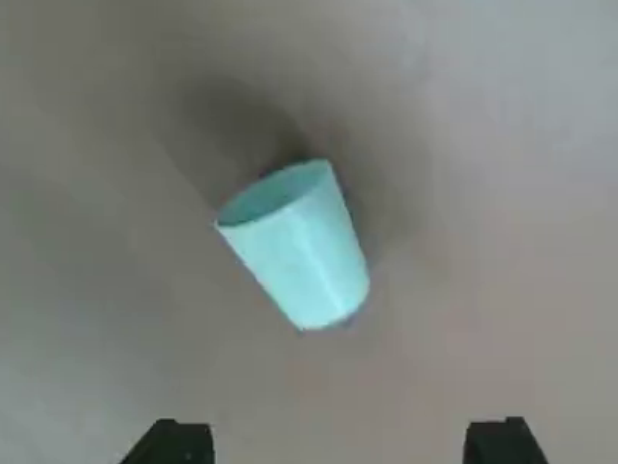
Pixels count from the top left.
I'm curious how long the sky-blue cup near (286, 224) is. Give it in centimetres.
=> Approximately 10.1 centimeters.
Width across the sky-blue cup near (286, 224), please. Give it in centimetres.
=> Approximately 6.2 centimeters.
